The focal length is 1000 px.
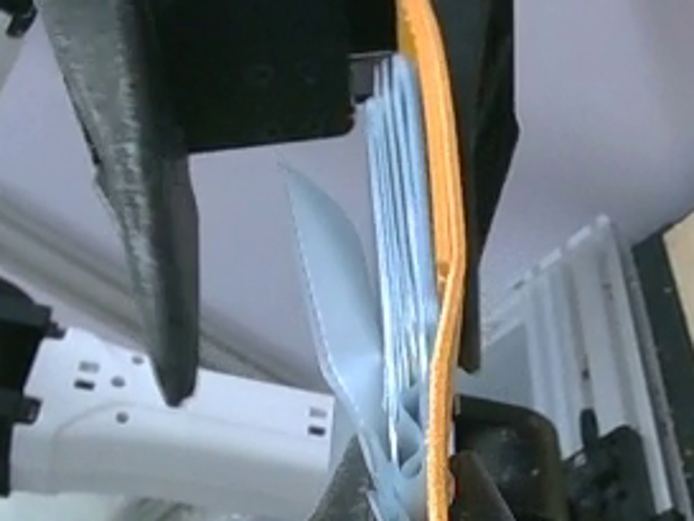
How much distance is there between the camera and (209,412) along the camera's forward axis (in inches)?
17.65

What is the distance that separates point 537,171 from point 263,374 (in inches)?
11.21

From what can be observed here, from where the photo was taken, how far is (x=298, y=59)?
21.4cm

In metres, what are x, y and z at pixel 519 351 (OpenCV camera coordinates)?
(0.132, 0.070, 0.749)

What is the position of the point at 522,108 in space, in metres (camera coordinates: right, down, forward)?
(0.121, -0.103, 0.690)

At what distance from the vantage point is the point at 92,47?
173mm

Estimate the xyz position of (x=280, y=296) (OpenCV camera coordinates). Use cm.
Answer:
(-5.1, 3.0, 80.3)

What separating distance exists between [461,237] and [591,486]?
512 mm

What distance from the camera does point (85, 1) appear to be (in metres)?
0.172

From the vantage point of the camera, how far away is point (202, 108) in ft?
0.723

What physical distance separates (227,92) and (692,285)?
1.617ft

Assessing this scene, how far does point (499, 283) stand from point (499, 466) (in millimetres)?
345

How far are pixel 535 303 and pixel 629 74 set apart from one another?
189mm

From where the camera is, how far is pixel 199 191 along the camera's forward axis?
0.742m

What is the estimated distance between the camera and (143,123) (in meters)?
0.173

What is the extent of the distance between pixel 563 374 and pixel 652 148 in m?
0.171

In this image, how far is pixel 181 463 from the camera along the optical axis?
17.40 inches

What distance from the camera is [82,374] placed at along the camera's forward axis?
1.461 ft
